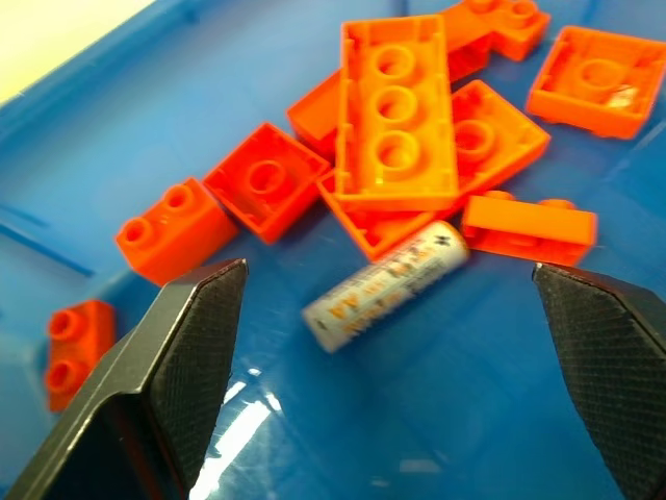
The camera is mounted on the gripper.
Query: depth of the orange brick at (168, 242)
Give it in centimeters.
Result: Roughly 12.6 centimeters
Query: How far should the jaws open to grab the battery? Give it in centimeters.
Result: Roughly 1.4 centimeters
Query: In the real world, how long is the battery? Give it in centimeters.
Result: Roughly 5.1 centimeters
